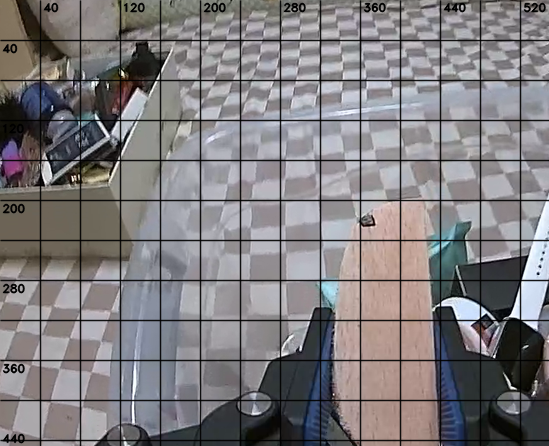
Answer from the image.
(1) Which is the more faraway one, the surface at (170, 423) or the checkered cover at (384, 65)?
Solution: checkered cover at (384, 65)
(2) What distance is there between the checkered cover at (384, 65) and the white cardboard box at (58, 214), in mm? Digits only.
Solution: 553
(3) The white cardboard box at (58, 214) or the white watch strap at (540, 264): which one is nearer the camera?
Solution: white watch strap
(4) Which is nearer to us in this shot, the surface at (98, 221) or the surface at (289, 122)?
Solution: surface at (289, 122)
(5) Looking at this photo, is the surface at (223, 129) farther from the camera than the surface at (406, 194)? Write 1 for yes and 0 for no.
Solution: 0
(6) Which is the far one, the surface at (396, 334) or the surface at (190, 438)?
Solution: surface at (396, 334)
